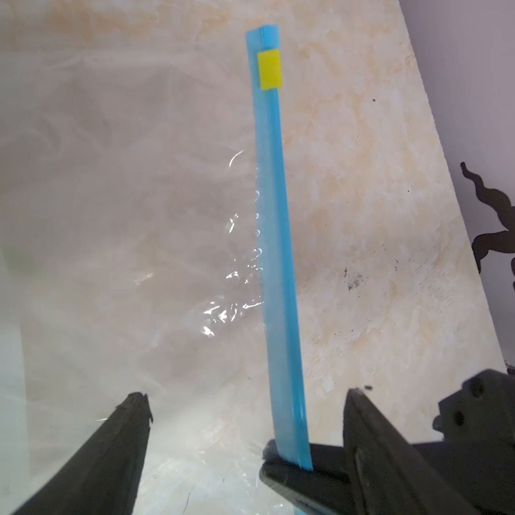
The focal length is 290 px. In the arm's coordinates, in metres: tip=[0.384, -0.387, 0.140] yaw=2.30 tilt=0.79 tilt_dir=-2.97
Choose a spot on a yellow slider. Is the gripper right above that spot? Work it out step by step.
Yellow slider: pixel (270, 69)
Spot straight below the gripper: (154, 352)
Offset right in the picture ≈ 0.014 m
Offset up in the picture ≈ 0.123 m
Picture right, in the arm's axes = (cos(yaw), sin(yaw)) = (cos(2.30), sin(2.30)) = (-0.666, 0.746)
Picture up, in the arm's axes = (-sin(yaw), cos(yaw)) = (-0.746, -0.666)
Move = offset right × picture right + offset up × picture up = 0.014 × (-0.666, 0.746) + 0.123 × (-0.746, -0.666) = (-0.101, -0.071) m
Goal = tip + move = (0.384, -0.387) + (-0.101, -0.071) = (0.283, -0.458) m
Distance to move = √((-0.101)² + (-0.071)²) = 0.123 m
Lined up (within 0.02 m)? 0.123 ≥ 0.02, so no
